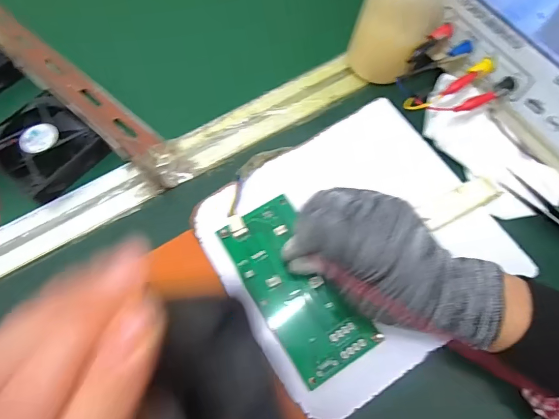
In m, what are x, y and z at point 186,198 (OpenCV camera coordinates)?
(-0.082, -0.010, 0.343)

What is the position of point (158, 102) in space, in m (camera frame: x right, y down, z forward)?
(-0.158, -0.139, 0.504)

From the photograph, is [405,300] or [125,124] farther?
[125,124]

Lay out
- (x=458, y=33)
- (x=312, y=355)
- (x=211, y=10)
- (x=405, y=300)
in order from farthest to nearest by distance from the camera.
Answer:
(x=211, y=10) → (x=458, y=33) → (x=312, y=355) → (x=405, y=300)

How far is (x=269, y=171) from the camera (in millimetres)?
337

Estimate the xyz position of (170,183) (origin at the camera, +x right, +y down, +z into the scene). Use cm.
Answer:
(-9.6, -2.3, 34.1)

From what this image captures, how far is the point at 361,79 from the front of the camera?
1.301 ft

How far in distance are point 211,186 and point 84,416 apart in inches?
10.17

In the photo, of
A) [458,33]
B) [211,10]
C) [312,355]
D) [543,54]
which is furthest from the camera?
[211,10]

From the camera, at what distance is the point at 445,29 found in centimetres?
36.9

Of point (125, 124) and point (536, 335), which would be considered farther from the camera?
point (125, 124)

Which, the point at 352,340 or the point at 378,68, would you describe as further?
the point at 378,68

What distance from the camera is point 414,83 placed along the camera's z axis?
38.6cm

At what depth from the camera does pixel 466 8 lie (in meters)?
0.346

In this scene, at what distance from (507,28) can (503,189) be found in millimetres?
130

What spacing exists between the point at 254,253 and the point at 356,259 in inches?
3.74

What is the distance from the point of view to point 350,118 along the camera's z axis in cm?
36.1

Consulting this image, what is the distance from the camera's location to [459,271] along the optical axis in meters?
0.265

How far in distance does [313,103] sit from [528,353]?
0.902ft

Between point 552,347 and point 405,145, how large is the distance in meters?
0.189

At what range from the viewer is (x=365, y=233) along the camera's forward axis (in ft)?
0.786

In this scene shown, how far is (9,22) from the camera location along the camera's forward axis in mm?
413

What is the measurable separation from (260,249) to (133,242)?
121 millimetres
